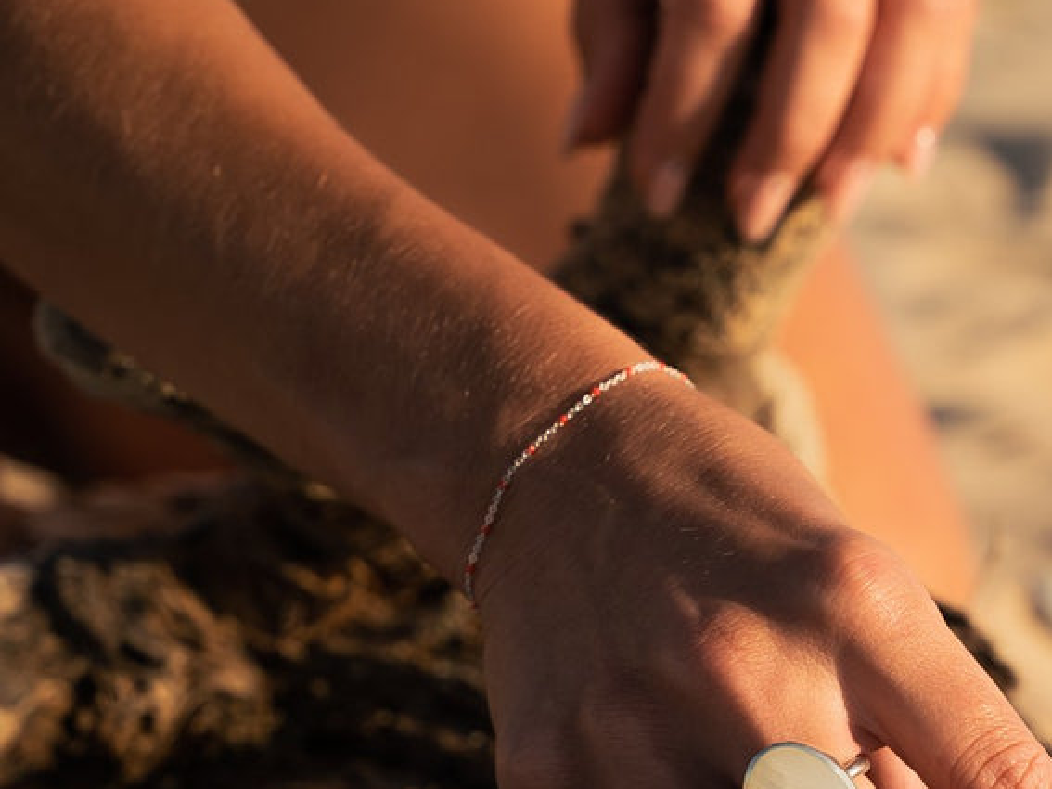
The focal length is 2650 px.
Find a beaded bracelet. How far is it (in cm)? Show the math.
Pixel: (544, 442)
Opposite edges: (461, 589), (639, 361)
Size in pixels = √((639 - 461)² + (589 - 361)²) = 289 px
Physical size ≈ 5.2 cm
Depth = focal length · physical size / size in pixels = 2650 · 5.2 / 289 = 47.7 cm
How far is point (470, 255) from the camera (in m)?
0.502
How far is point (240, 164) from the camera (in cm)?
51.0
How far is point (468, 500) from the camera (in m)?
0.482
